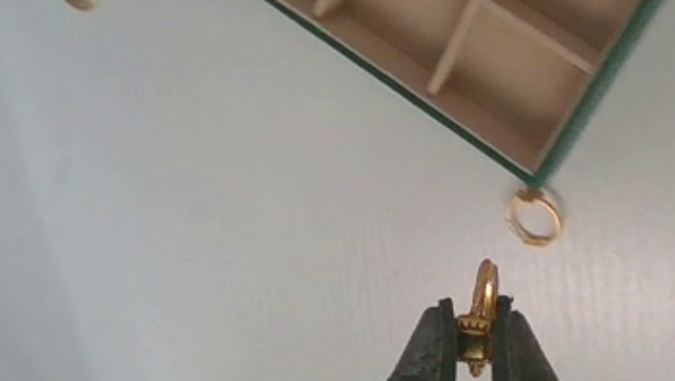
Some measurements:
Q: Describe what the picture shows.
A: A dark gripper holds a gold ring-like item above a pale surface, with another gold ring lying beside a green-edged box divided into compartments.
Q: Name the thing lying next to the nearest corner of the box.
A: A gold ring
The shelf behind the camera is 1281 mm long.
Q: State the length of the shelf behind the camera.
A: The shelf behind the camera is 1281 mm long.
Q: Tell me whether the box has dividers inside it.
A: Yes, the box has dividers inside it.
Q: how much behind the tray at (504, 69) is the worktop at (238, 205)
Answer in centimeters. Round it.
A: 11 centimeters
